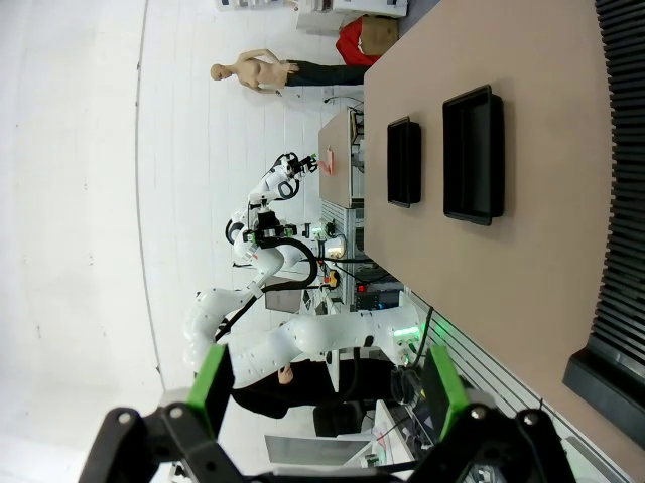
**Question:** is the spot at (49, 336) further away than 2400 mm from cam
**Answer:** yes

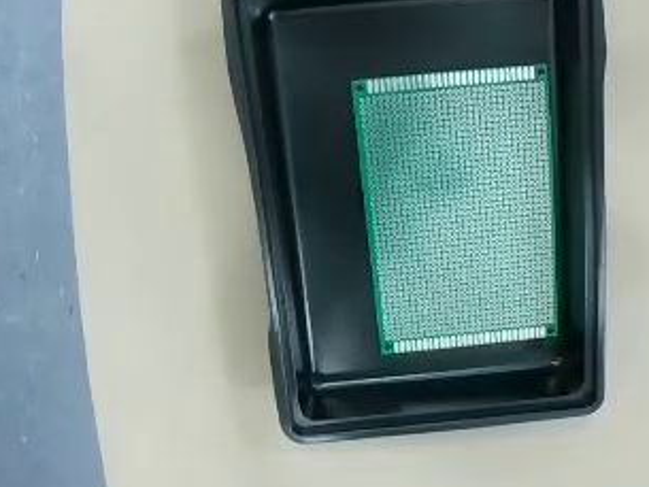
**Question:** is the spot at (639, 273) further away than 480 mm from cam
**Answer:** no

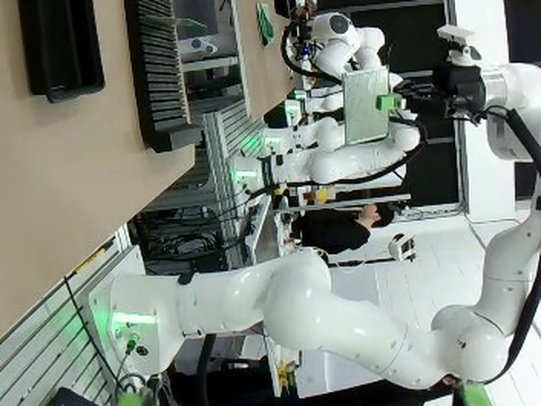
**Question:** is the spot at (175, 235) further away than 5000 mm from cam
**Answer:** no

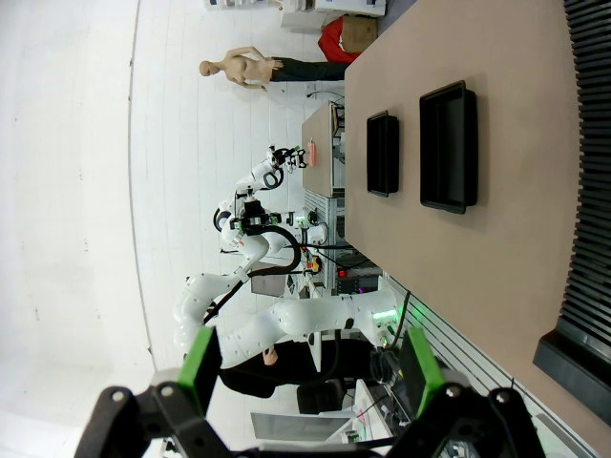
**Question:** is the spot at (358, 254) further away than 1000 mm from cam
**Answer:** yes

